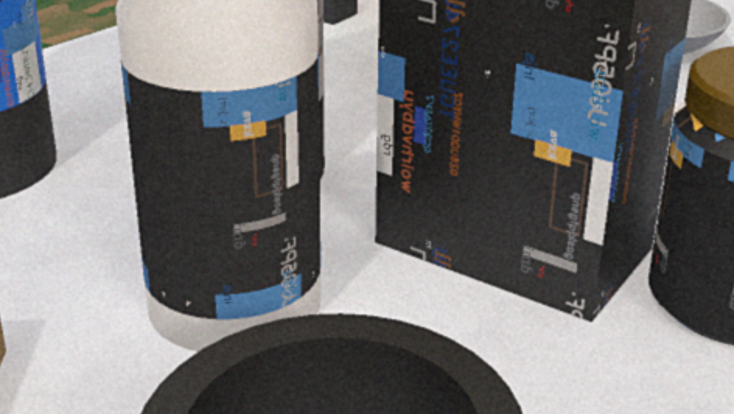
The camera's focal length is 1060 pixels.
<question>Depth to the box at x=532, y=47, please. Use metres. Leave out the unit.</question>
<answer>0.357</answer>
<question>Which is closer to the camera if you compare the surface at x=109, y=137 and the bottle at x=221, y=103?</question>
<answer>bottle at x=221, y=103</answer>
<question>Check whether the distance from the camera to the surface at x=429, y=375 exceeds 0.1 m.</question>
<answer>yep</answer>
<question>Which is the more distant of the surface at x=55, y=173 and the surface at x=493, y=154?</question>
<answer>surface at x=55, y=173</answer>
<question>Along the viewing direction, how far away is the surface at x=716, y=214, in metres? Leave out the unit.</question>
<answer>0.355</answer>
